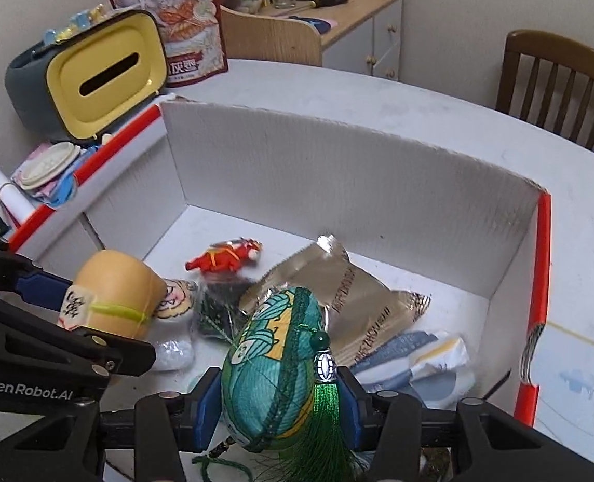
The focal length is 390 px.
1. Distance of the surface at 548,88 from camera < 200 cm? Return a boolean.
True
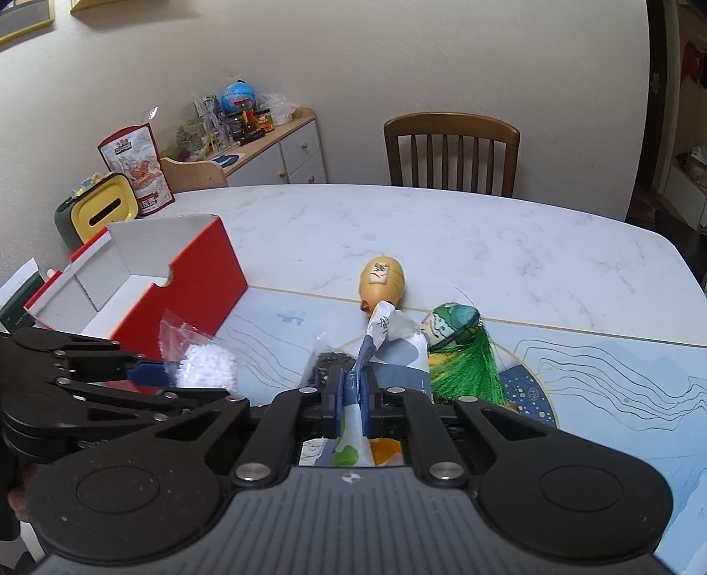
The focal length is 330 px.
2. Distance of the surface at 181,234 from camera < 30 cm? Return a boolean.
False
